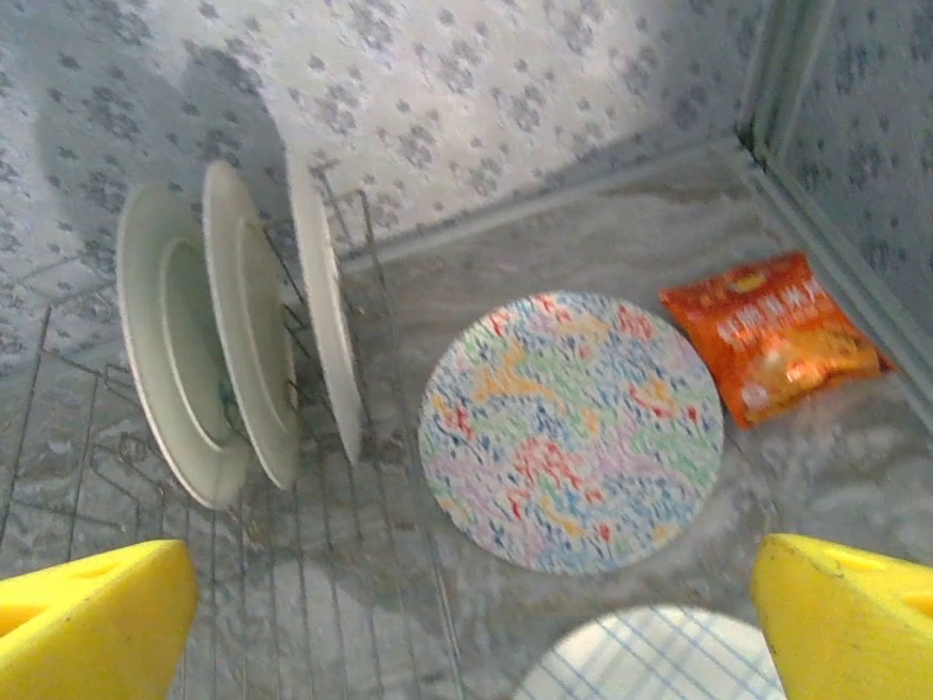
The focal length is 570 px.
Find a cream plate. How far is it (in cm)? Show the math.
Location: (241, 258)
Endpoints: (225, 162), (278, 484)
Size in the image = √((278 − 225)² + (484 − 162)²) = 326 px
Actual size ≈ 23.0 cm
Distance = focal length × actual size / size in the image = 570 × 23.0 / 326 = 40.2 cm
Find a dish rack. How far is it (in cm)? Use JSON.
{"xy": [344, 589], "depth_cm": 46.0}
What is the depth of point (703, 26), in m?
0.535
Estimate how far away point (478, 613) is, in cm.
43.0
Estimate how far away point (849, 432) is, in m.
0.440
